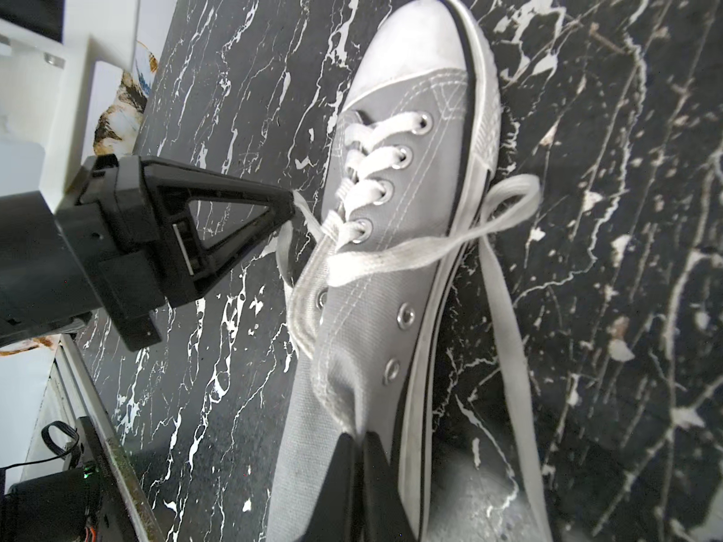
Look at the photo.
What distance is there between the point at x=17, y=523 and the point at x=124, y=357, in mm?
Approximately 149mm

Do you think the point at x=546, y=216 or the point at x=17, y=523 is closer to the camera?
The point at x=546, y=216

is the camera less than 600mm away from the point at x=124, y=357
Yes

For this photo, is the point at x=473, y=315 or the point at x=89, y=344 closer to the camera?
The point at x=473, y=315

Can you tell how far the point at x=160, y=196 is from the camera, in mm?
Approximately 155mm

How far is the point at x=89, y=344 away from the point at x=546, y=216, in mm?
Approximately 563mm

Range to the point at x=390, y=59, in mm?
Approximately 136mm

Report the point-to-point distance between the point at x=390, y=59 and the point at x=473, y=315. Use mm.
Approximately 113mm

